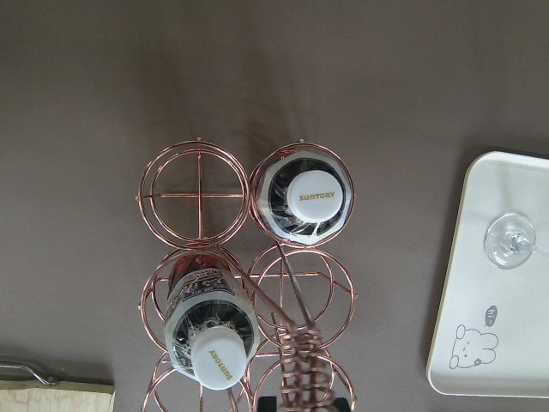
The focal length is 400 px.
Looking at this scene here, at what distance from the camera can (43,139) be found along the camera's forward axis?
39.7 centimetres

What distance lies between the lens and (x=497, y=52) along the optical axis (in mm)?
453

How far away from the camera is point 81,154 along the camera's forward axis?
405 mm

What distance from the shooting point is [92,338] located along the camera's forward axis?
43.5 centimetres

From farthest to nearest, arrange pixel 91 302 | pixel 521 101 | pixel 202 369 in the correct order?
pixel 521 101, pixel 91 302, pixel 202 369

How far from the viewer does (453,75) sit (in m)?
0.45

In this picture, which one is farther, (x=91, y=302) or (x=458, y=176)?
(x=458, y=176)

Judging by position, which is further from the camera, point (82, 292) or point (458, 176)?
point (458, 176)

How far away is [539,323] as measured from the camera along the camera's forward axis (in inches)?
20.35

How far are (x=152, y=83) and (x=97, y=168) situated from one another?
0.339 ft

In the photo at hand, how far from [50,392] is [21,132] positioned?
0.905 feet

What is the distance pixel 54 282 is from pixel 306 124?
0.32 meters

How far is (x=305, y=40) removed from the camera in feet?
1.38

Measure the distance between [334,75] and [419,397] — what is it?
0.41 meters

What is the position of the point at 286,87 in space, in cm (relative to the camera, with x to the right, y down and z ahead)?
(1.2, -12.9, 42.4)

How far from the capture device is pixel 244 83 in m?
0.42

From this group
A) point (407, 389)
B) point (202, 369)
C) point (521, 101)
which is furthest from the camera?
point (407, 389)

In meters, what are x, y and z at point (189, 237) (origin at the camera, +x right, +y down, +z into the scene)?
(-0.093, 0.032, 0.434)

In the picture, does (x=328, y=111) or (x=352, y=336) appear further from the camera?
(x=352, y=336)

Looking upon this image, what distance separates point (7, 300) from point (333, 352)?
36.5 cm

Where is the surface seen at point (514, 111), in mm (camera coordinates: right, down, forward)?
(281, -114, 467)

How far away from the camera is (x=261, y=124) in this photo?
42.7 centimetres

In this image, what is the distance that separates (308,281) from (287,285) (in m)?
0.02
